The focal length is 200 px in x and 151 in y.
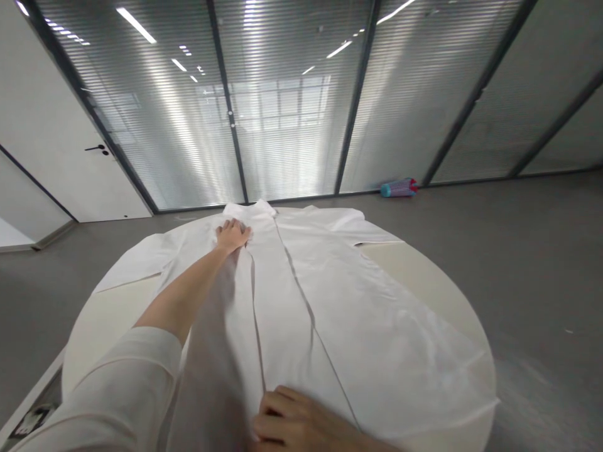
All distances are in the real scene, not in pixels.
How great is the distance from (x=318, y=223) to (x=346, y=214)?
0.360 ft

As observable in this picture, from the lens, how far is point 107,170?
155.3 cm

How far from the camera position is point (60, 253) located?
59.66 inches

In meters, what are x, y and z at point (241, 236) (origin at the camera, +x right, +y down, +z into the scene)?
(-0.167, 0.040, 0.534)

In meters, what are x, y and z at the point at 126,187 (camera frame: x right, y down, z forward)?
(-1.781, -0.536, 1.699)

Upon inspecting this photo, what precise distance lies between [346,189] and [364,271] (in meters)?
2.141

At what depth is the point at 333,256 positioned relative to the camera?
0.525 metres

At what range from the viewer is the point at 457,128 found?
8.808 feet

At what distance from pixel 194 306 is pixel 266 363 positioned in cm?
15.3

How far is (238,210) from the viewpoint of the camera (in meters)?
0.684

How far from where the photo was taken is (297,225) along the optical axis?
639mm

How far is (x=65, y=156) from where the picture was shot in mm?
1362

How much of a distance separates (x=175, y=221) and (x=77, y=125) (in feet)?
4.256

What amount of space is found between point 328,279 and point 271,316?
16.6 centimetres

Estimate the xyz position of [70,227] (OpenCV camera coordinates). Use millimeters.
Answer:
(-2713, 25, 1804)

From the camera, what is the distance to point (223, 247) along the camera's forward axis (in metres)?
0.447

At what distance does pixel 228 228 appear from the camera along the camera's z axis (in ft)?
1.763
